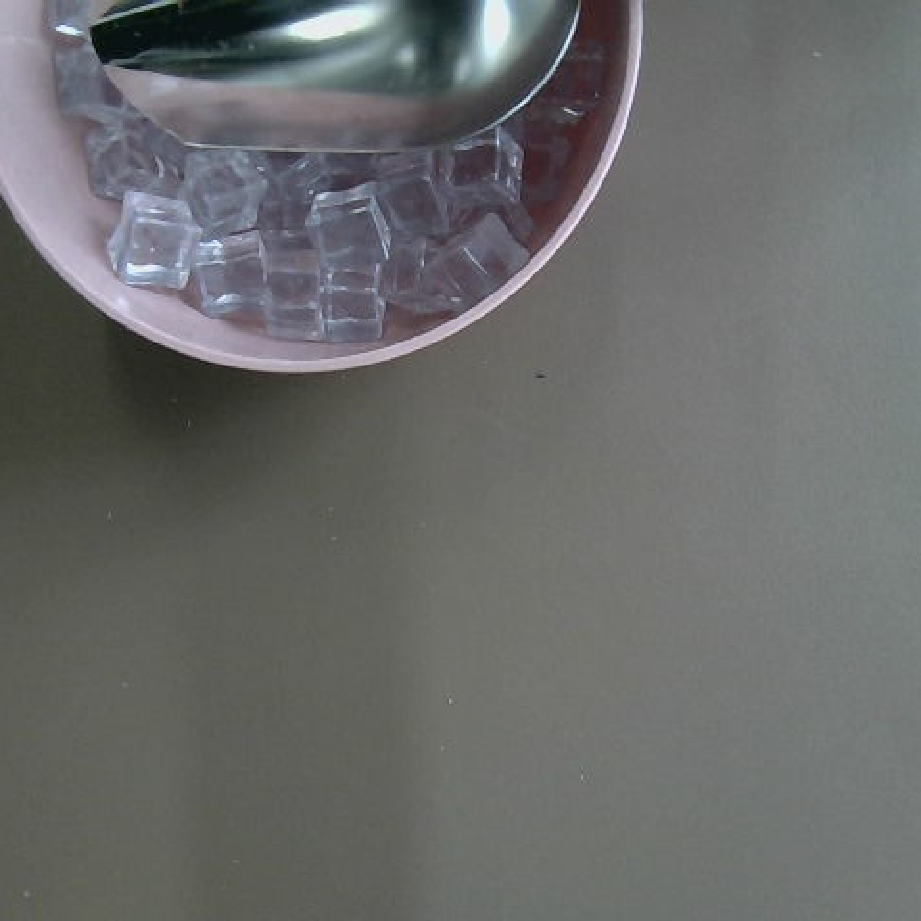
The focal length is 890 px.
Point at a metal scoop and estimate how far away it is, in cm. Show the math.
Pixel: (273, 75)
Endpoints: (110, 75), (547, 75)
Size in the image = 547 - 110 = 437 px
Physical size ≈ 13.6 cm
Depth = focal length * physical size / size in the image = 890 * 13.6 / 437 = 27.7 cm
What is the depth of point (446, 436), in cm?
35.2
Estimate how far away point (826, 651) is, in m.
0.344
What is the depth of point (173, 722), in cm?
35.7
